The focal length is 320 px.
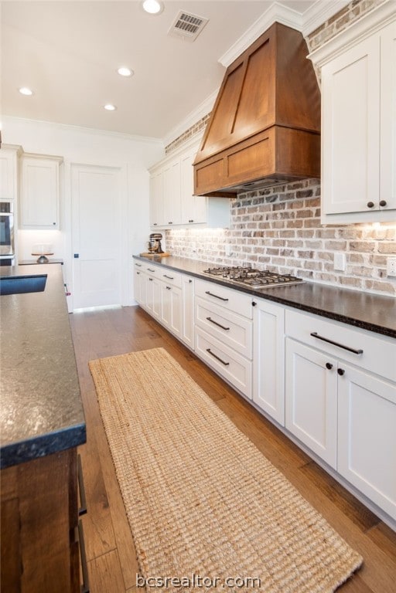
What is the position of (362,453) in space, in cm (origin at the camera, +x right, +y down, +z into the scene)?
(75, 72, 146)

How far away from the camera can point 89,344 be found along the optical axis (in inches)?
151

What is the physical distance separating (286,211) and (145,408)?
196cm

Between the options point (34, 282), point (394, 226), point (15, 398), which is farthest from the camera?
point (34, 282)

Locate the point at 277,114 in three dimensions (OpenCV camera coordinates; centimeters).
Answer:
(53, -122, 215)

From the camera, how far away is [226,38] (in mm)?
2721

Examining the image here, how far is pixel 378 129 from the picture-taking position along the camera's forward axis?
63.5 inches

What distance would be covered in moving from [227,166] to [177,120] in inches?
97.9

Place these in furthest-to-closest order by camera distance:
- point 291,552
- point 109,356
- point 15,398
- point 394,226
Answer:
point 109,356 → point 394,226 → point 291,552 → point 15,398

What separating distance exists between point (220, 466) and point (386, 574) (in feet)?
2.74

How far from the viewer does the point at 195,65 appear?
314 centimetres

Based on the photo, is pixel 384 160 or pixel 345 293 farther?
pixel 345 293

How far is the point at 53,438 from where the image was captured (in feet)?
1.58

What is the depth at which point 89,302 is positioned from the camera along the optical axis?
549cm

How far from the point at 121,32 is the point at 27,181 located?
2726 mm

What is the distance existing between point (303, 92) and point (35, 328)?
238 centimetres

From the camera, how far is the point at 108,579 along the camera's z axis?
48.8 inches

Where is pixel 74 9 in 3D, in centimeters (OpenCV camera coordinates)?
(-92, -215, 239)

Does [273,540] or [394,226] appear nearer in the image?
[273,540]

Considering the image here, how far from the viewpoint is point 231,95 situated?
277cm

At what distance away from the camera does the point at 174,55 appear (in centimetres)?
299

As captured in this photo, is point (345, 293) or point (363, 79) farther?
point (345, 293)

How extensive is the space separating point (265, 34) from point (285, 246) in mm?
1620
